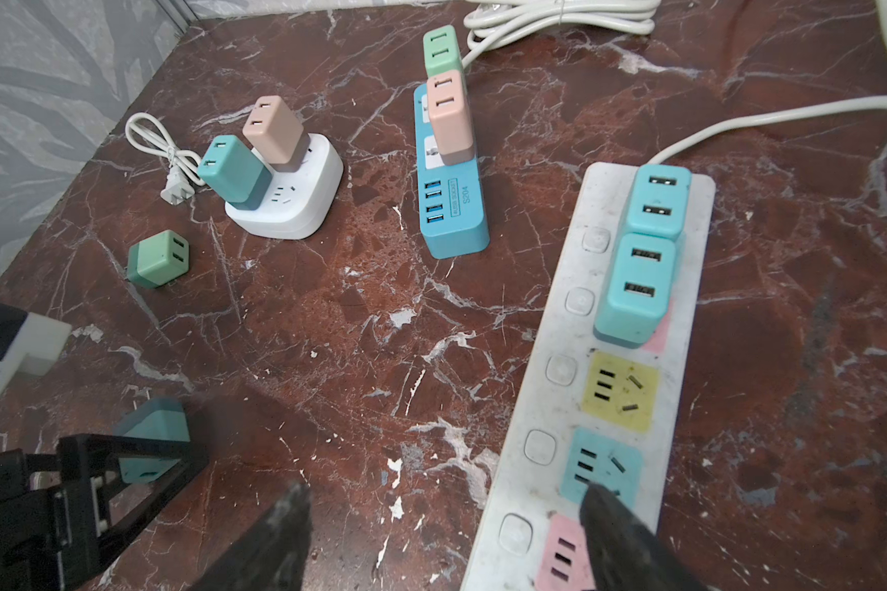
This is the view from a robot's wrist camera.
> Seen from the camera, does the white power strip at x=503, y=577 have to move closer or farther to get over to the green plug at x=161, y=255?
farther
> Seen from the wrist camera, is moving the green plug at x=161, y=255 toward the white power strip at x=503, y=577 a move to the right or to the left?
right
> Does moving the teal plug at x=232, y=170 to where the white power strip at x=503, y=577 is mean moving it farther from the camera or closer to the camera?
closer
